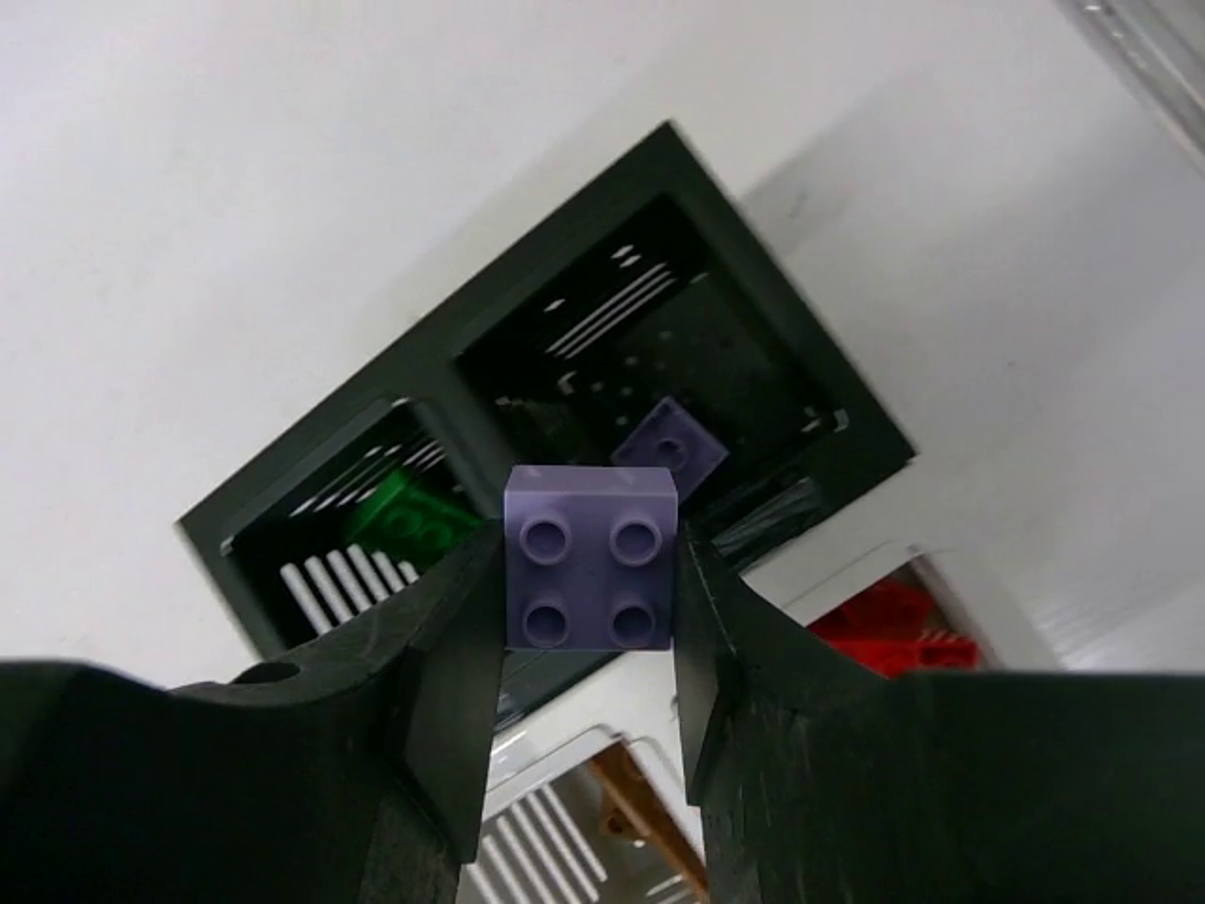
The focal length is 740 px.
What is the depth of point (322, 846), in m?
0.061
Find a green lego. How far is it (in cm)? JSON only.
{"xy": [403, 522], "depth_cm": 27.4}
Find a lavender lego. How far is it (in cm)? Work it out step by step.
Pixel: (592, 532)
Opposite edges: (591, 468), (591, 648)
Size in pixels = 648 − 468 = 180 px
Real size ≈ 3.5 cm
Depth = focal length × real size ÷ size in pixels = 740 × 3.5 ÷ 180 = 14.4 cm
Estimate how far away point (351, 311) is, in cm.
35.2
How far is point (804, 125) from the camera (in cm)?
30.7
